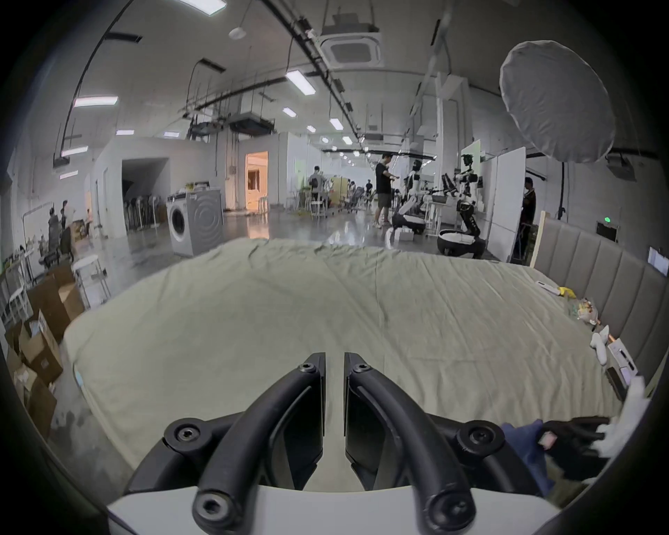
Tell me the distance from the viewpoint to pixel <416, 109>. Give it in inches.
198.2 inches.
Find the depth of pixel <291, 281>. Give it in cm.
62.9 centimetres.
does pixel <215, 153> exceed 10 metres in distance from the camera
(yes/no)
No.
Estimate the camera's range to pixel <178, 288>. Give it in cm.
53.2 centimetres.
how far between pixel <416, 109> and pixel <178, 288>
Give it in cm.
791.5 centimetres.
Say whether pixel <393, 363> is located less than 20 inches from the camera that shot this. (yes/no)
Yes.
